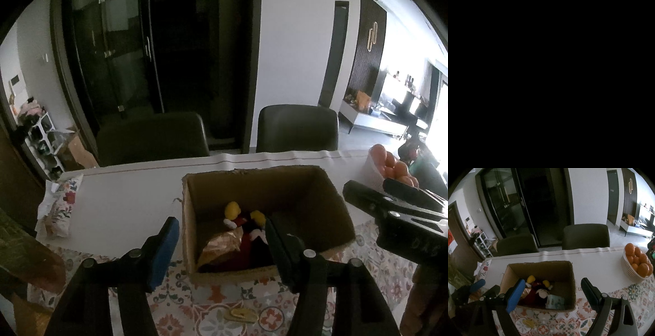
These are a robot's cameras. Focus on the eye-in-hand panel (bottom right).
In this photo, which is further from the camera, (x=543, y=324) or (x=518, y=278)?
(x=518, y=278)

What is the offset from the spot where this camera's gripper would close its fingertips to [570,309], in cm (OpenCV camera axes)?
(3.9, 8.1, 1.8)

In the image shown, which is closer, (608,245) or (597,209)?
(608,245)

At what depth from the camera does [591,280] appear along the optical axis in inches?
12.87

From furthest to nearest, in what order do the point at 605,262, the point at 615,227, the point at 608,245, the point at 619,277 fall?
1. the point at 615,227
2. the point at 608,245
3. the point at 605,262
4. the point at 619,277

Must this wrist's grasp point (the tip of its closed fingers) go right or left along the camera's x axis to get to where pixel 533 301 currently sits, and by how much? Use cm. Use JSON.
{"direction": "left", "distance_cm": 7.3}

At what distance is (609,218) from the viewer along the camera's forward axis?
2.220m

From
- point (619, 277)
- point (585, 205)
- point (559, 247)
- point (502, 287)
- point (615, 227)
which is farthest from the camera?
point (615, 227)

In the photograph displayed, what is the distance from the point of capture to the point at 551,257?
0.465 meters

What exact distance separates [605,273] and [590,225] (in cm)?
32.8

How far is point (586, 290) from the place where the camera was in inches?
3.47

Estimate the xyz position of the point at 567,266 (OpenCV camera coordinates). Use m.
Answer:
(0.048, 0.031, 0.256)

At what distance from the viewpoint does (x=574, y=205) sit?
93.5cm

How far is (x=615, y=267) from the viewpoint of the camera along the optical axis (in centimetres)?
33.6

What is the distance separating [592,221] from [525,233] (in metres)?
1.106

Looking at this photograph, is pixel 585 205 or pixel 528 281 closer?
pixel 528 281

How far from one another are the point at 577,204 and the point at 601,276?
1.034 meters

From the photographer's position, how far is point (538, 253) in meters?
0.510

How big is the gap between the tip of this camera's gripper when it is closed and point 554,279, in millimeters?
212

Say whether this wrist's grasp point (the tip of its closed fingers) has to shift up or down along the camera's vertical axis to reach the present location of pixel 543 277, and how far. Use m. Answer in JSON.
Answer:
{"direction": "down", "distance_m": 0.048}

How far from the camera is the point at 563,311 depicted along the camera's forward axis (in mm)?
146

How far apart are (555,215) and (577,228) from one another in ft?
3.105

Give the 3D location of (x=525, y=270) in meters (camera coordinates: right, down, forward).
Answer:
(-0.104, 0.051, 0.288)

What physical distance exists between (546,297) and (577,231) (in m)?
0.424

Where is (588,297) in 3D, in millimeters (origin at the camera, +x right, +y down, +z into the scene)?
(43, 50, 82)

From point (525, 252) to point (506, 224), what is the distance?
120.9 centimetres

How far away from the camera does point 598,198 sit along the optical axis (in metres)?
0.789
